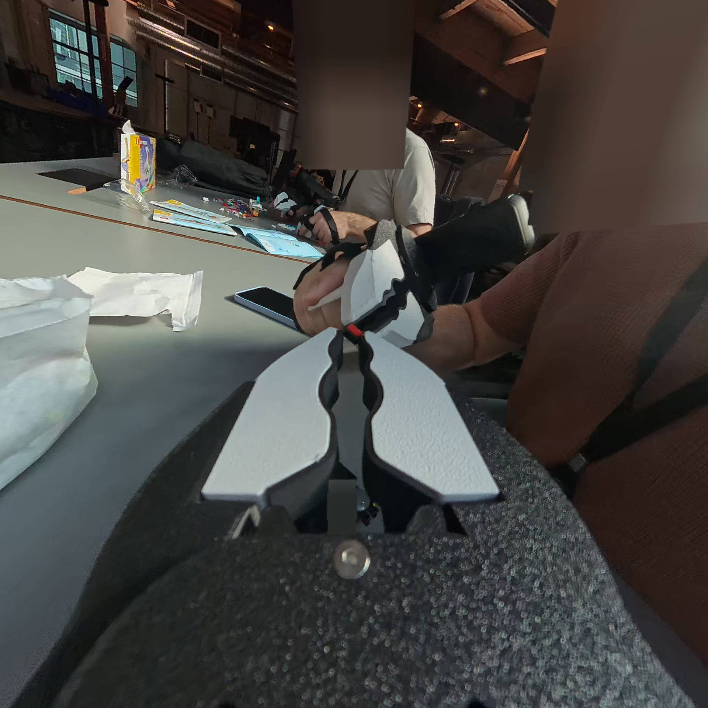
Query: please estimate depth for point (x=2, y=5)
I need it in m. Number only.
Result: 3.8
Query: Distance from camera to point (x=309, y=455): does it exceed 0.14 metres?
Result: No
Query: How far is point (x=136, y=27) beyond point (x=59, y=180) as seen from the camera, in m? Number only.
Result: 4.1
